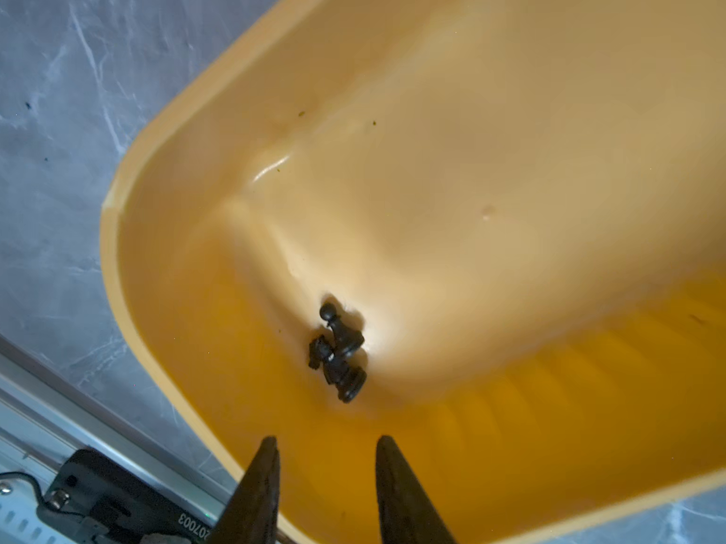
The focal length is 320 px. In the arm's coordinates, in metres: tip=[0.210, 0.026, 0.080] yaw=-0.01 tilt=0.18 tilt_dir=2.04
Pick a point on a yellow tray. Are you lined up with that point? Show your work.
Yellow tray: at (510, 171)
Spot straight below the gripper: (336, 348)
Gap right in the image: about 0.070 m
Gap up in the image: about 0.076 m
Image right, in the arm's axes = (cos(yaw), sin(yaw)) = (cos(-0.01), sin(-0.01)) = (1.000, -0.010)
Image up, in the arm's axes = (-sin(yaw), cos(yaw)) = (0.010, 1.000)
Move = gap right * image right + gap up * image up = 0.070 * (1.000, -0.010) + 0.076 * (0.010, 1.000) = (0.071, 0.075) m
Target = tip + move = (0.210, 0.026) + (0.071, 0.075) = (0.281, 0.101) m
Distance to move = sqrt(0.071^2 + 0.075^2) = 0.103 m
Lined up (within 0.02 m)? 0.103 >= 0.02, so no
